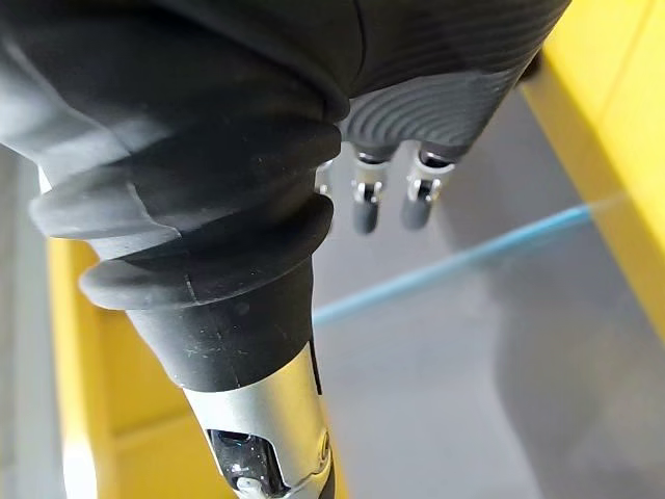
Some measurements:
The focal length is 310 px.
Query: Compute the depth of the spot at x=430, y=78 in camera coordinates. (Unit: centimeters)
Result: 7.2 cm from the camera.
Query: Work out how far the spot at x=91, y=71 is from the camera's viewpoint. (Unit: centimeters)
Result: Estimated at 4.2 cm.
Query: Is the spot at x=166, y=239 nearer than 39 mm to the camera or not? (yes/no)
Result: no
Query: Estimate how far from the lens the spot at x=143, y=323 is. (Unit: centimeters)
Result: About 7.8 cm.
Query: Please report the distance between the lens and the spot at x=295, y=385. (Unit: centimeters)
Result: Its depth is about 9.7 cm.
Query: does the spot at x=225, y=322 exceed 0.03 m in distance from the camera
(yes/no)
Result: yes
